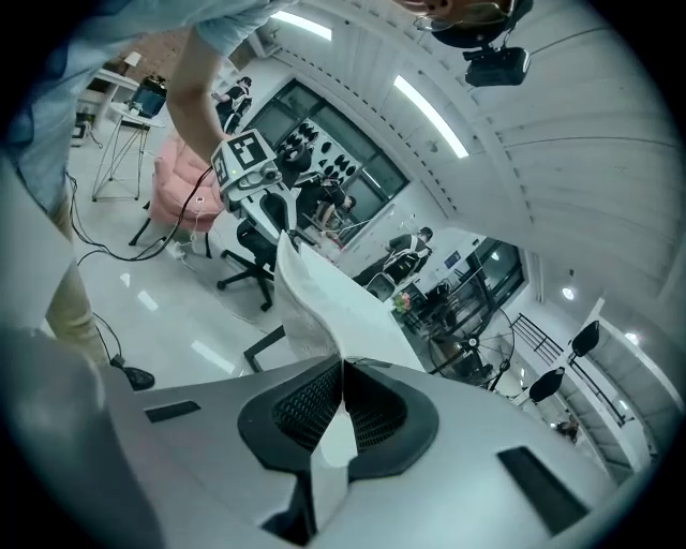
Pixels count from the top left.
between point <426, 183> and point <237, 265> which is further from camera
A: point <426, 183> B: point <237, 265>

A

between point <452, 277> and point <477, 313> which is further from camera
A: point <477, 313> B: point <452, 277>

A

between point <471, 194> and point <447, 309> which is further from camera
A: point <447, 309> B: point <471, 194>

A

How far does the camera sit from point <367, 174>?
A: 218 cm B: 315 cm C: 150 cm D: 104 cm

B

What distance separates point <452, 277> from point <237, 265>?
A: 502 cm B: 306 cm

A

